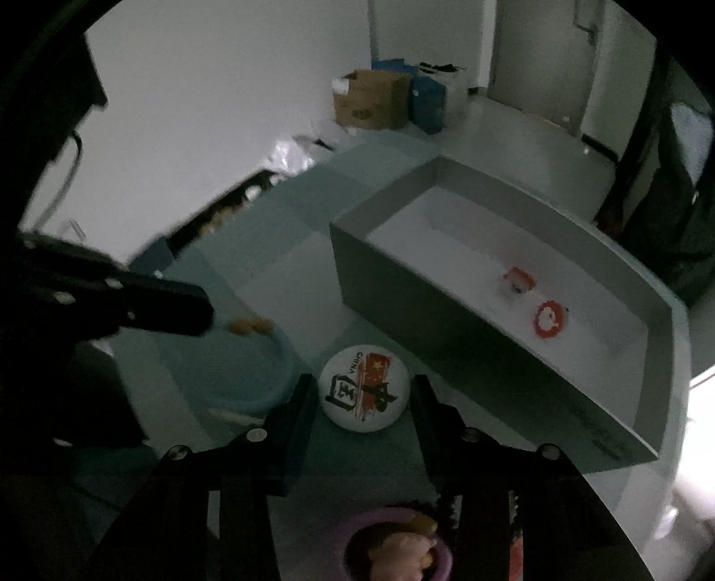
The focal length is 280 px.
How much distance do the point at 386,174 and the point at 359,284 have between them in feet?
0.511

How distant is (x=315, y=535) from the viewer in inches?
3.85

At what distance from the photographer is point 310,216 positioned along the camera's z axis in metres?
0.207

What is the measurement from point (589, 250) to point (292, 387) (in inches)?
7.29

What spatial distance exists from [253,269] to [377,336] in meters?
0.100

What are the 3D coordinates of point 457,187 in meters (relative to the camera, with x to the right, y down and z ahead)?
(0.059, -0.079, 0.158)

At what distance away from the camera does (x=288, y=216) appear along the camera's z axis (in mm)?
208

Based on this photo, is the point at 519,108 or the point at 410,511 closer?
the point at 410,511

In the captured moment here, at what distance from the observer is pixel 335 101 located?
0.848 meters

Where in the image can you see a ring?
(551, 317)

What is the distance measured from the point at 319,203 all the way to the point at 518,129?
180.0 centimetres

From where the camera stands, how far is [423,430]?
3.53 inches

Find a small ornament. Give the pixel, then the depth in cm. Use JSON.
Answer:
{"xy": [519, 279], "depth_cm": 15.0}

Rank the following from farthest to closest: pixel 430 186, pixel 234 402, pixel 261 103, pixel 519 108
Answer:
pixel 519 108, pixel 261 103, pixel 430 186, pixel 234 402

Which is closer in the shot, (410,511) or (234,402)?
(410,511)

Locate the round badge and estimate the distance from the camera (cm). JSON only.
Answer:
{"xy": [363, 388], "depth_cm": 11.6}

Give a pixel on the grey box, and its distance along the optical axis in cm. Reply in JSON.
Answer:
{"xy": [447, 322], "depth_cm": 10.3}

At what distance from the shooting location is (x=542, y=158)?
1.071 meters

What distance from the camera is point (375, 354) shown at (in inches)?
4.82

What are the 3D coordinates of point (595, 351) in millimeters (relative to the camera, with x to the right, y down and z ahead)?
(155, 28, 135)

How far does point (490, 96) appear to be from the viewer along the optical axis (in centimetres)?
160.9
